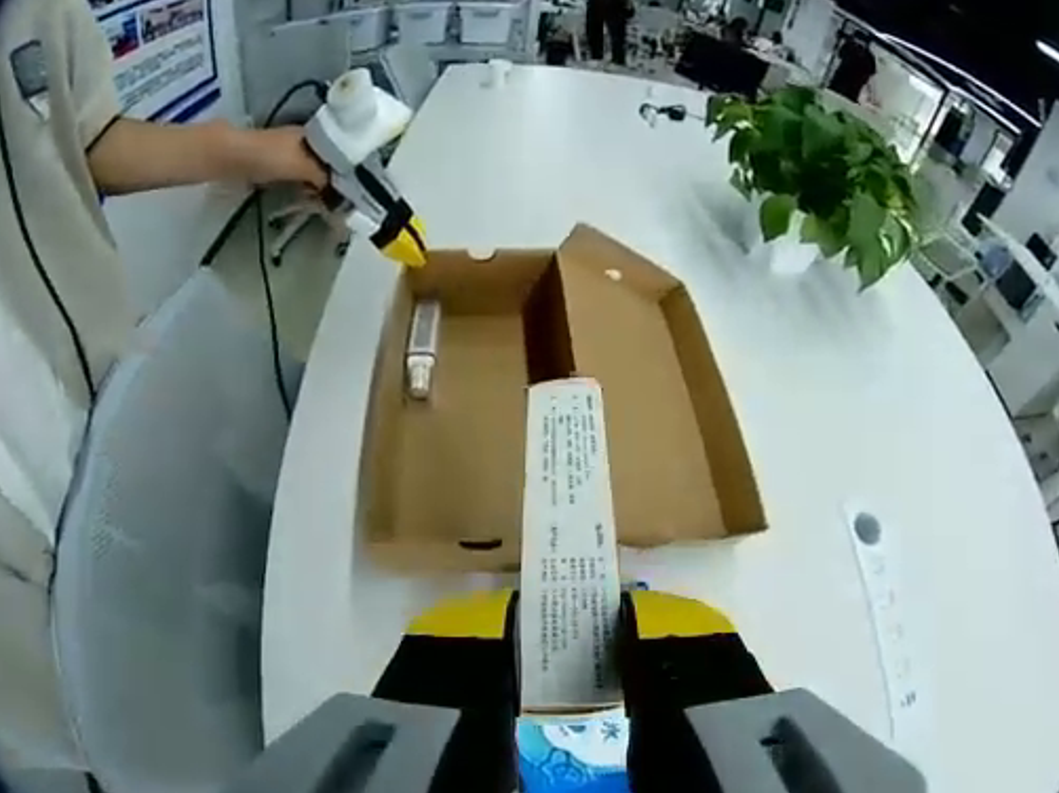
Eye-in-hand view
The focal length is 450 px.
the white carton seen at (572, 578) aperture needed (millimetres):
27
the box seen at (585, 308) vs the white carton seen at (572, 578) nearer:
white carton
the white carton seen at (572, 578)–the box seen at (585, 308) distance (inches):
12.7
